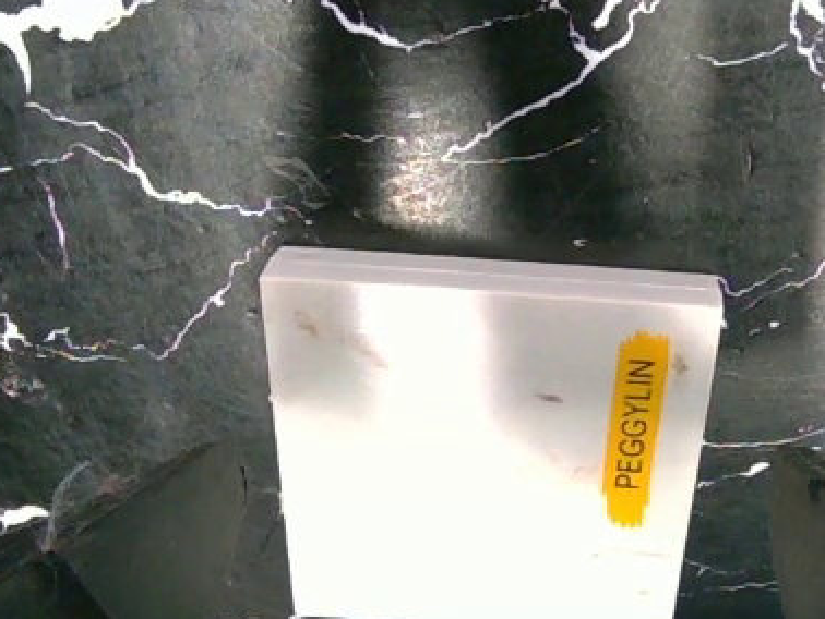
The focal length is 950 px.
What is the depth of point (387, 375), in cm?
16.1
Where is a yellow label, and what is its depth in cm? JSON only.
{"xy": [638, 389], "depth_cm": 16.0}
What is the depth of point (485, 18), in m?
0.14
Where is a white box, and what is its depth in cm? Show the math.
Position in the image: (489, 386)
Opposite edges: (277, 430), (697, 459)
Apparent span = √((697 - 277)² + (459 - 430)²) = 421 px
Actual span ≈ 7.4 cm
Distance = focal length × actual span / apparent span = 950 × 7.4 / 421 = 16.7 cm
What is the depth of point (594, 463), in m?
0.17
